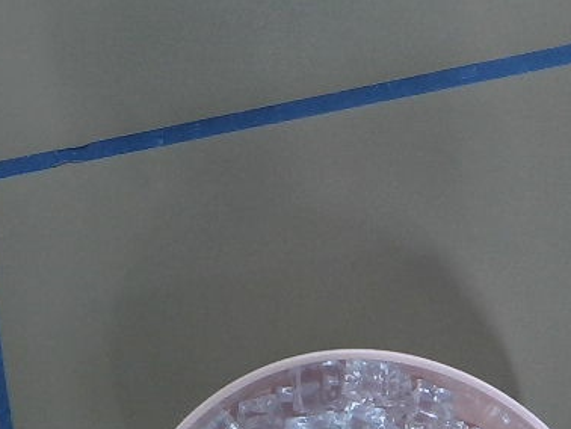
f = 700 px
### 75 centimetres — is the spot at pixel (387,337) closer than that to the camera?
Yes.

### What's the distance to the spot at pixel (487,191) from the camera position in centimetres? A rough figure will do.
37 centimetres.

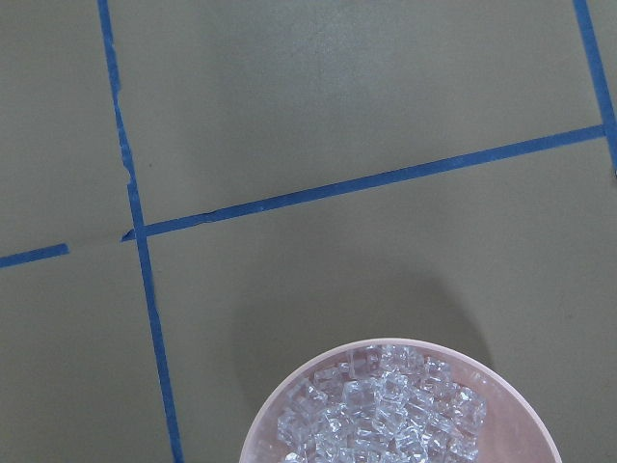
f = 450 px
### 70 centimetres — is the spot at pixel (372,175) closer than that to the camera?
Yes.

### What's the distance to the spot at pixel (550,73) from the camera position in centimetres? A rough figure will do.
36 centimetres.

